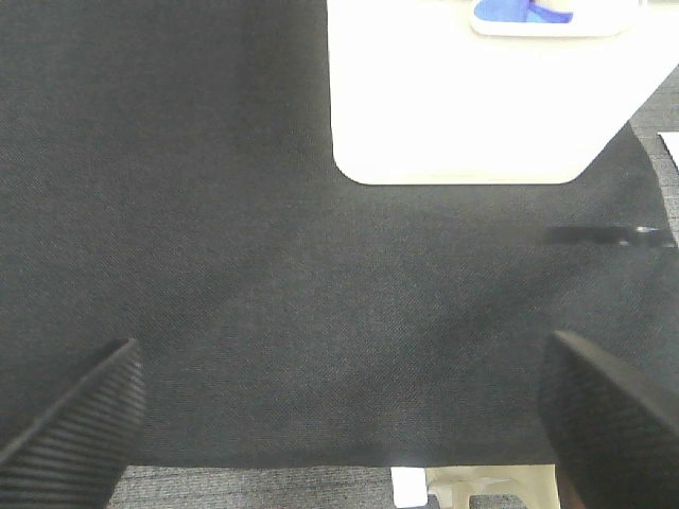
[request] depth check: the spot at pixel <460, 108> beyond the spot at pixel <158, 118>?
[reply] No
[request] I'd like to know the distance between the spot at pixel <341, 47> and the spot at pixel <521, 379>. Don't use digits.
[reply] Twenty-five centimetres
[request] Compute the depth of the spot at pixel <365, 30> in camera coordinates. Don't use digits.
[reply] Twenty-eight centimetres
